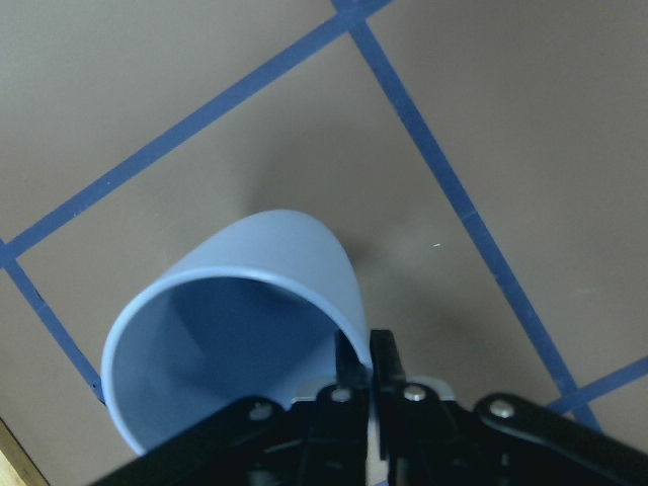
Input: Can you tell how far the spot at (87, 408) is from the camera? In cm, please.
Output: Its depth is about 29.4 cm.
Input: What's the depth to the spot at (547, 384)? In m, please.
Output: 0.265 m from the camera.
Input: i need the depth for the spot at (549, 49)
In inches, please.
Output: 9.0 in, roughly.
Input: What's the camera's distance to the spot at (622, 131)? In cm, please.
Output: That's 23.3 cm.
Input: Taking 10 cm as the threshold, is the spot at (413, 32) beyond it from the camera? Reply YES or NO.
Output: YES
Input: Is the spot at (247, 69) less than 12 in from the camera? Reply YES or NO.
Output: YES
